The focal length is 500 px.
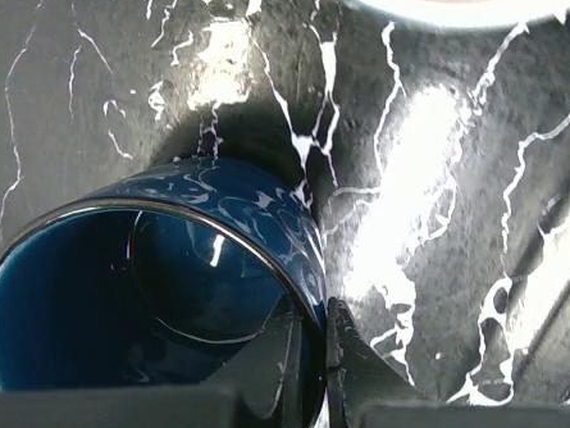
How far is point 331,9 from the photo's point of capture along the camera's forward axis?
6.87 inches

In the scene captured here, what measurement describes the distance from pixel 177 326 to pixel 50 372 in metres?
0.053

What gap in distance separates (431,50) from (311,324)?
111mm

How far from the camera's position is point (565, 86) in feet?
0.574

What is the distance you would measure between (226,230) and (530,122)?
0.425ft

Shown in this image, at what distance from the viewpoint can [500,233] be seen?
0.197m

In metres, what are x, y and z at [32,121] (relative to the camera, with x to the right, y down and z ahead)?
(-0.096, -0.035, 0.199)

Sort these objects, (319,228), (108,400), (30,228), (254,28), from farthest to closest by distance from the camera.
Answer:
(319,228) > (254,28) > (30,228) > (108,400)

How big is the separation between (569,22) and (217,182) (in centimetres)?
13.3

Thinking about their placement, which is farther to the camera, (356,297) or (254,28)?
(356,297)

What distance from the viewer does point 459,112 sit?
18.2 cm

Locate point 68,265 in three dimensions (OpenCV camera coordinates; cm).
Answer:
(-6.3, 1.5, 15.1)

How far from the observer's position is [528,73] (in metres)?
0.175

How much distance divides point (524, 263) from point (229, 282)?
12.2 cm

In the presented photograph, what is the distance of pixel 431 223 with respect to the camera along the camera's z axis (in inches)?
7.82

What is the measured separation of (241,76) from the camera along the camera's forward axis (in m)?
0.186

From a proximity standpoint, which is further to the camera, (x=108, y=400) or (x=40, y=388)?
(x=40, y=388)

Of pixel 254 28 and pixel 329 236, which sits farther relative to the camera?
pixel 329 236

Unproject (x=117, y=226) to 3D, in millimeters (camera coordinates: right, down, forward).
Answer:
(-58, 4, 178)

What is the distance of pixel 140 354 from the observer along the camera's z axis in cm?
17.0

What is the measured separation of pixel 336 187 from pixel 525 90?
78 mm

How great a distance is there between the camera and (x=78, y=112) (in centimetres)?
19.6

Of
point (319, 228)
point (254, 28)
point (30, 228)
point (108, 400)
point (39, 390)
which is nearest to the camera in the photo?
point (108, 400)
